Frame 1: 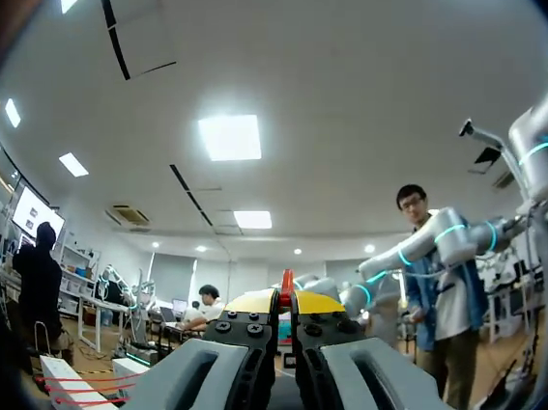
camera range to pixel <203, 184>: 2.71 m
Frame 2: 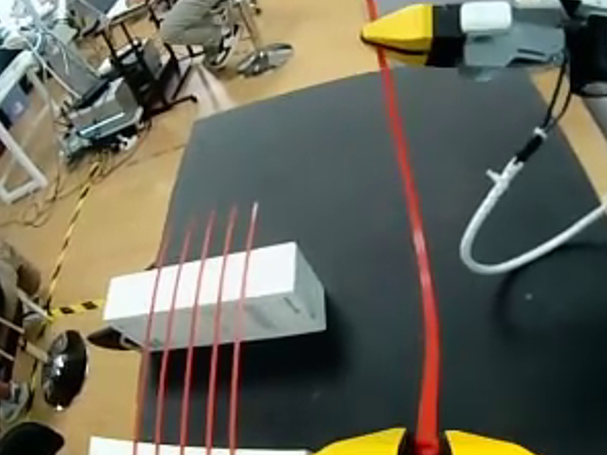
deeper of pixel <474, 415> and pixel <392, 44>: pixel <474, 415>
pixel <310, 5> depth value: 3.06 m
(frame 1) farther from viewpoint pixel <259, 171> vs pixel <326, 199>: pixel <326, 199>
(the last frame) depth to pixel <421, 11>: 0.25 m
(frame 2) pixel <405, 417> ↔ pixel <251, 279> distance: 0.23 m
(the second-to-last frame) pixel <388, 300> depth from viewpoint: 1.98 m
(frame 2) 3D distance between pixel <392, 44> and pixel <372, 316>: 0.35 m
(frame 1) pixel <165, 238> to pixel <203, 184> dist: 2.56 m
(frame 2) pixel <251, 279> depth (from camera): 0.48 m
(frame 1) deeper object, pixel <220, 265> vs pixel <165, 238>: pixel <220, 265>
